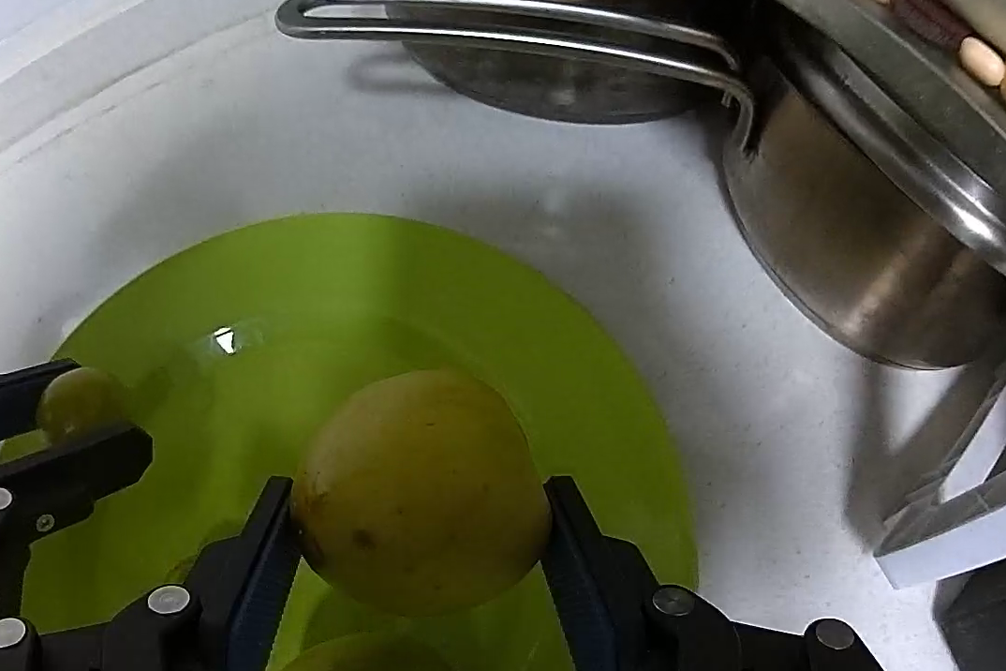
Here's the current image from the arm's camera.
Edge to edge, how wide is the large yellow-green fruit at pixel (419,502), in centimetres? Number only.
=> 4.3
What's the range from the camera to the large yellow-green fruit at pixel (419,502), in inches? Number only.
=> 3.6
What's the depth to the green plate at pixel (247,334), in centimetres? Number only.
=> 18.8
